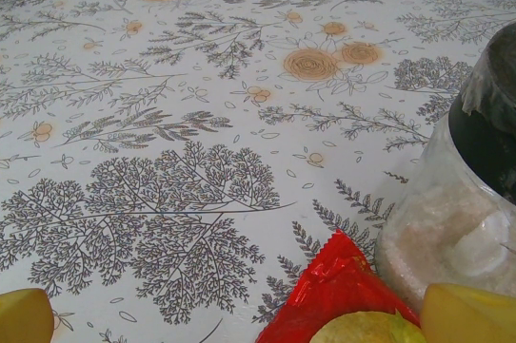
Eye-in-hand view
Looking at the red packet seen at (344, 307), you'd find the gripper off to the left in this shot.
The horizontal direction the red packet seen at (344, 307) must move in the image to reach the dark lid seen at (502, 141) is right.
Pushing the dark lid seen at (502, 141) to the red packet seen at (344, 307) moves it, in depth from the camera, farther
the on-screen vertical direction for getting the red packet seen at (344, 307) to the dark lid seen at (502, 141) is up
